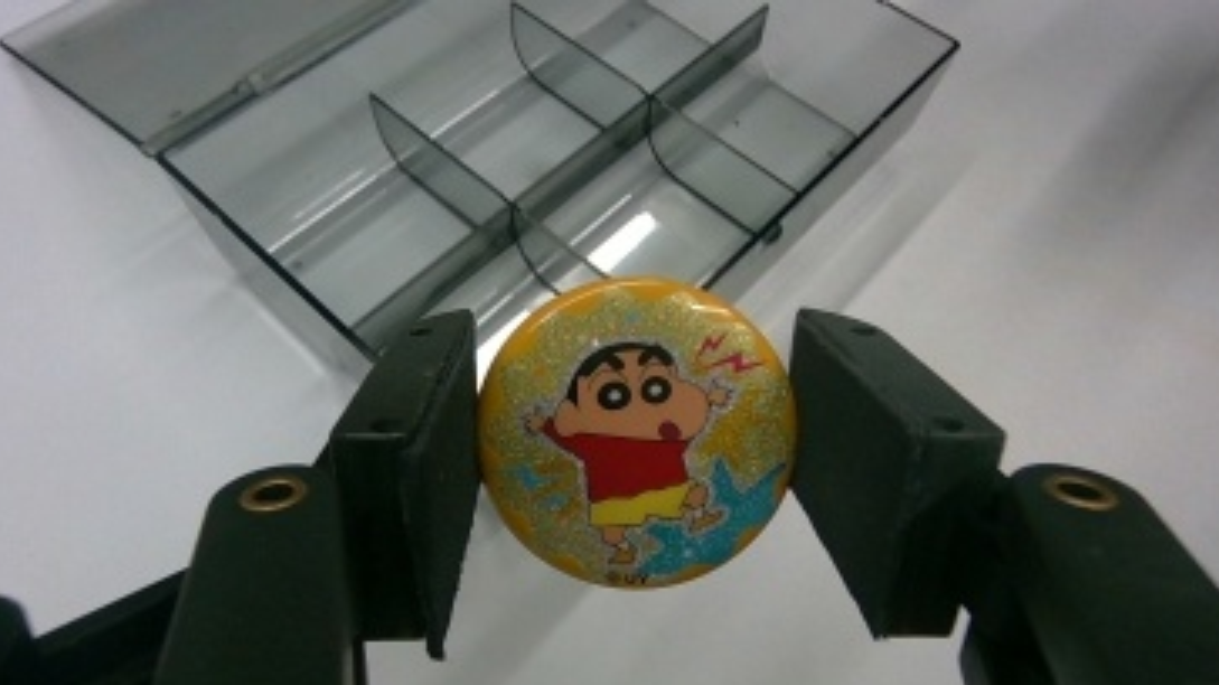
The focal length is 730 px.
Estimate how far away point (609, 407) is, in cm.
8.9
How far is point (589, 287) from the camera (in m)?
0.088
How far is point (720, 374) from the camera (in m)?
0.088
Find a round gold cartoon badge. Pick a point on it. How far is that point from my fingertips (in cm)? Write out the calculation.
Where the fingertips would meet: at (649, 416), depth ~ 11.2 cm
Round gold cartoon badge: at (636, 394), depth ~ 8.9 cm
Forward = object depth - fingertip depth = 8.9 - 11.2 = -2.3 cm
Right of the fingertips ~ -0.4 cm
Down from the fingertips ~ -0.3 cm
Distance = sqrt(forward**2 + right**2 + down**2) = sqrt((-2.3)**2 + (-0.4)**2 + (-0.3)**2) = 2.4 cm
